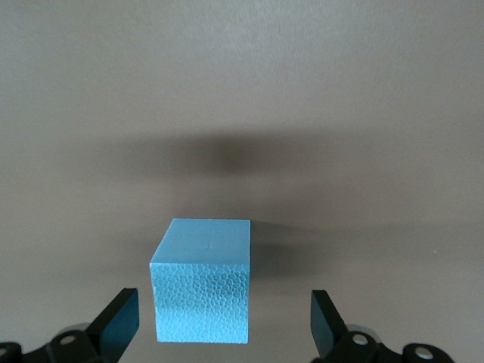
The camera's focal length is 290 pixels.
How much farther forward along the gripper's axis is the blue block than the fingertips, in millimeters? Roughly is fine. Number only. 10
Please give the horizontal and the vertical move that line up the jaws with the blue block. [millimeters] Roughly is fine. left 15; up 16
